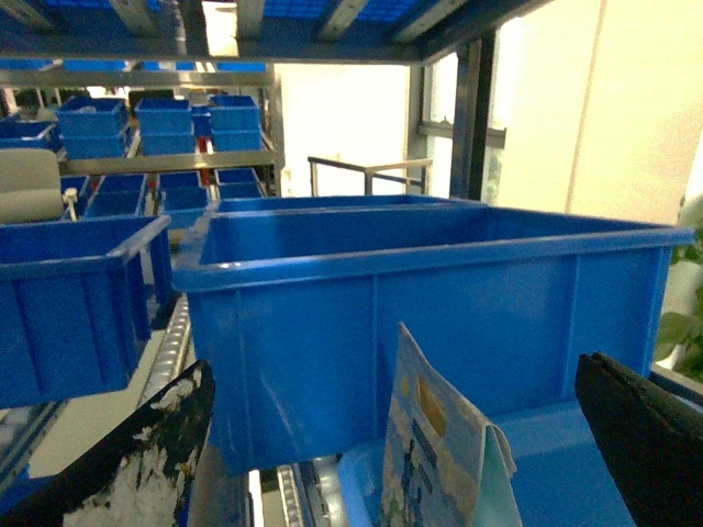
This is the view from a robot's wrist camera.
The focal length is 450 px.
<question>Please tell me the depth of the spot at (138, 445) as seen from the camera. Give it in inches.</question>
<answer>About 2.8 in</answer>
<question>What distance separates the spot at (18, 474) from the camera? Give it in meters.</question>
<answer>About 0.462 m</answer>
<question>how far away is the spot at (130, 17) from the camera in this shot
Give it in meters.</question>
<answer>About 0.663 m</answer>
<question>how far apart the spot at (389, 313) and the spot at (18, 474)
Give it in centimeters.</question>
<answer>About 43.8 cm</answer>
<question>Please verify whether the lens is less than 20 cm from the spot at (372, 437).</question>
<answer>No</answer>
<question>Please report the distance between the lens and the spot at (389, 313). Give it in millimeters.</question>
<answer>About 345 mm</answer>
